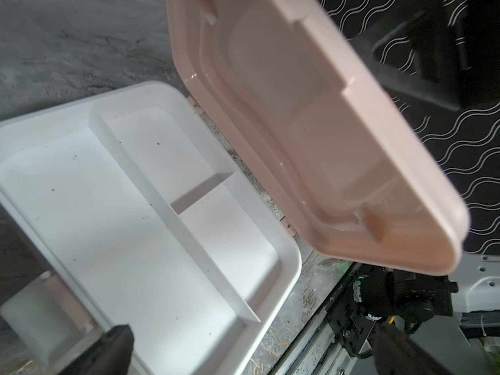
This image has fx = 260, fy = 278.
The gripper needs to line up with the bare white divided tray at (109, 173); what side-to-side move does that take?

115 mm to the left

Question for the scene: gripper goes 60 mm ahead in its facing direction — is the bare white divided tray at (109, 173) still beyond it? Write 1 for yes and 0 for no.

1

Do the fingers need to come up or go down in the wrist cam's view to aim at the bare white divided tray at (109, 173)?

up

